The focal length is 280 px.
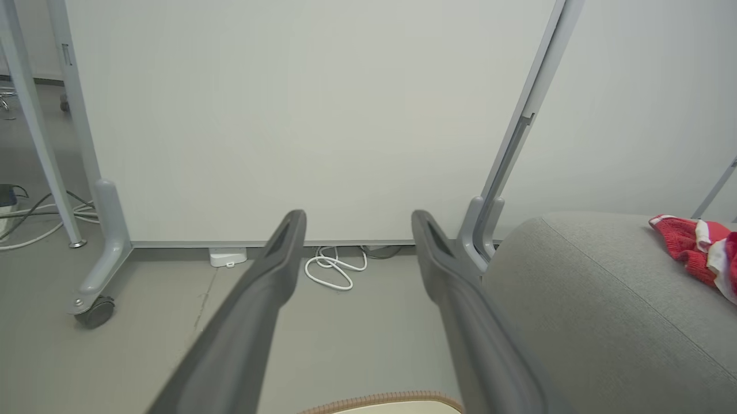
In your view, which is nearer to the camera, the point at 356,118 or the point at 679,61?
the point at 356,118

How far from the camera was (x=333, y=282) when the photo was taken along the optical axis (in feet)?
2.53

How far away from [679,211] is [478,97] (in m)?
1.16

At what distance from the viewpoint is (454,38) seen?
2.011ft

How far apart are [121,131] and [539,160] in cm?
105.0

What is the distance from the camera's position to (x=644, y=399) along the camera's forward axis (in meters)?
0.34

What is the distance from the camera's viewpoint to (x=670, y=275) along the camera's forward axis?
39.9cm

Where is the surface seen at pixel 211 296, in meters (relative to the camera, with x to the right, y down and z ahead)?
(-0.377, 0.236, 0.663)

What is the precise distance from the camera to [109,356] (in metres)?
0.50

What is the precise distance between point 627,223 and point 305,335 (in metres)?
0.70

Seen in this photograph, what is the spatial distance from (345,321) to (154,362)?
0.38 m

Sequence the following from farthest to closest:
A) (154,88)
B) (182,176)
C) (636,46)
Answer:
(636,46) > (182,176) > (154,88)

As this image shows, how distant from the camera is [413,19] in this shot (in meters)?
0.58

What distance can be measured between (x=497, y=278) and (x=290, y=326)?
18.75 inches

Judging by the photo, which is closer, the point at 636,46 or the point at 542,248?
the point at 542,248

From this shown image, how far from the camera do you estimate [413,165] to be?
29.32 inches

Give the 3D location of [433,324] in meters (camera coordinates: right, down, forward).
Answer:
(0.161, 0.316, 0.699)

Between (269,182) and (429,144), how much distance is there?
411 millimetres

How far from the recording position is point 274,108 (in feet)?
1.96

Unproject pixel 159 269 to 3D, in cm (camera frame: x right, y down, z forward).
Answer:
(-53.8, 18.4, 70.3)

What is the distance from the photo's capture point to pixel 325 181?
70.9 centimetres

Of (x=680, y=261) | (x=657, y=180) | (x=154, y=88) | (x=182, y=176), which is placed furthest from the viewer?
(x=657, y=180)
